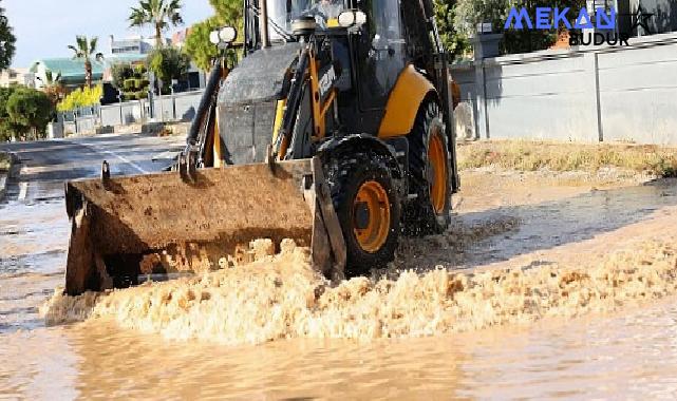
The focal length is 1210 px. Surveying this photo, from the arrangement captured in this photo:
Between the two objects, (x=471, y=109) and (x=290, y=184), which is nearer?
(x=290, y=184)

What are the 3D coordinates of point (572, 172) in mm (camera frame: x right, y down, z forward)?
(3639, -434, 18750)

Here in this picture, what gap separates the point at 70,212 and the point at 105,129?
198 feet

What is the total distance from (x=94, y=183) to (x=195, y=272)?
1.14 metres

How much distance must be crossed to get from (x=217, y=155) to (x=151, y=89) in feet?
175

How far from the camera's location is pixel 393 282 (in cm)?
906

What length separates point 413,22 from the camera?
1245 centimetres

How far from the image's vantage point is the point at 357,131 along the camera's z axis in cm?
1106

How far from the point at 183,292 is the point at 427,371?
2.99 meters

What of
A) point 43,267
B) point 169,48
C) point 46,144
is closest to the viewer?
point 43,267

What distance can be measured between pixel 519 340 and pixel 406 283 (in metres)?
1.49

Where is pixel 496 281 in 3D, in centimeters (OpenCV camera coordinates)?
(118, 60, 897)

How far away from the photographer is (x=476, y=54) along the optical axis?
85.4 feet

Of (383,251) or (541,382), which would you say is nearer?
(541,382)

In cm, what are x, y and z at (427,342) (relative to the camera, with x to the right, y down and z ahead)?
(55, 89, 753)

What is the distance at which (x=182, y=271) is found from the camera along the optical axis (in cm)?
1032

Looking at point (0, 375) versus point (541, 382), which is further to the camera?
point (0, 375)

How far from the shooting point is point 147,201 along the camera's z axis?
1014 centimetres

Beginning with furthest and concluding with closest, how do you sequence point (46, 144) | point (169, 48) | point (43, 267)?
point (169, 48) > point (46, 144) > point (43, 267)

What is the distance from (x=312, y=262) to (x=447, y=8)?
21.7 metres

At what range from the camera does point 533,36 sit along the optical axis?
29.4 metres

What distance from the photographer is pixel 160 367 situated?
25.0 feet

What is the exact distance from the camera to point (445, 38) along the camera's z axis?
101ft
